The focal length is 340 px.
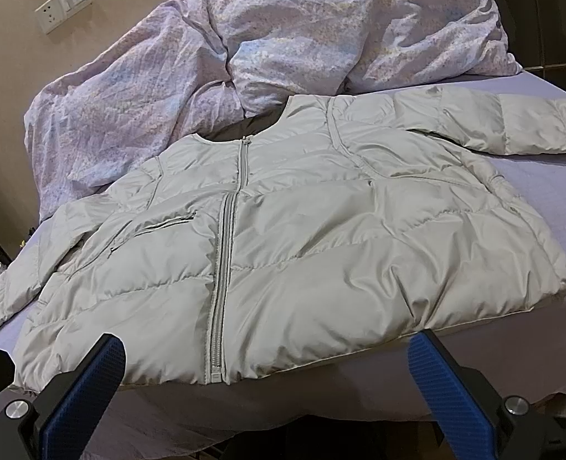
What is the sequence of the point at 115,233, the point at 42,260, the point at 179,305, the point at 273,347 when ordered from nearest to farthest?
the point at 273,347
the point at 179,305
the point at 115,233
the point at 42,260

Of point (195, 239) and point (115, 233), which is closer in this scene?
point (195, 239)

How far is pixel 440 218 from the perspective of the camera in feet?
0.843

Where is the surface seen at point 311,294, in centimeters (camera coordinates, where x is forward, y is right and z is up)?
(22.7, 1.9, -4.3)

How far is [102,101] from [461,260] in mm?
732

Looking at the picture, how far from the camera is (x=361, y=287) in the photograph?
21.8 centimetres

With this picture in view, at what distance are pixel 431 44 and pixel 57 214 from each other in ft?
2.539

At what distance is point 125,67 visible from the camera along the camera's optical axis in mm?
626

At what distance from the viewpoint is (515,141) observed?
0.336m

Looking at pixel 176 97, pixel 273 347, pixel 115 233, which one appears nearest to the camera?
pixel 273 347

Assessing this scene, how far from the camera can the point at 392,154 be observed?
37.9 centimetres

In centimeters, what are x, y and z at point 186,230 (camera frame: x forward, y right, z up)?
(33.4, -9.6, 0.0)

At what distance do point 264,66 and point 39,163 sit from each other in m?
0.613

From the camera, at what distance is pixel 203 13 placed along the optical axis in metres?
0.600

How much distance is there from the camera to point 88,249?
43.7 centimetres

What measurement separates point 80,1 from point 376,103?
0.768 m

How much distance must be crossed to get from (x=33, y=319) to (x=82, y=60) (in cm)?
71.5

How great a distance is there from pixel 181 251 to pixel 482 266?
0.254 meters

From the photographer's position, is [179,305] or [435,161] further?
[435,161]

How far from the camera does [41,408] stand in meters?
0.062

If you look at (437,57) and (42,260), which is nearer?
(42,260)

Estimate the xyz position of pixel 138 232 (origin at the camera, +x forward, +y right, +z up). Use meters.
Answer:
(0.376, -0.168, -0.002)

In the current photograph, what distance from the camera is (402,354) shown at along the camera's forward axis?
0.216m
